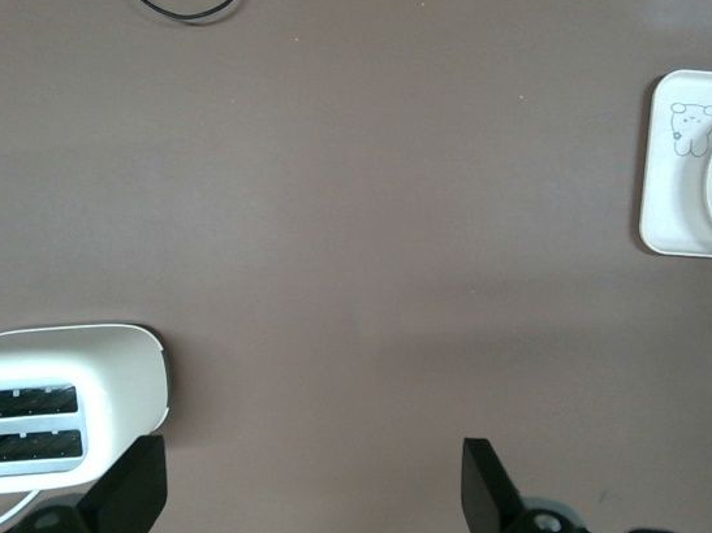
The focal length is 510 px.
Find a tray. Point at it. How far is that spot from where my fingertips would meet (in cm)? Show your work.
Where the fingertips would meet: pixel (313, 467), depth ≈ 16.4 cm
Tray: pixel (672, 208), depth ≈ 61.2 cm
Forward = object depth − fingertip depth = 61.2 − 16.4 = 44.8 cm
Right of the fingertips ≈ 41.0 cm
Down from the fingertips ≈ -14.6 cm
Total distance = √(forward² + right² + down²) = √(44.8² + 41.0² + (-14.6)²) = 62.5 cm
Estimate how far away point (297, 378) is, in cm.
61.7
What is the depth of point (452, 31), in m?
0.596
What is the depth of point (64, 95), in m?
0.586
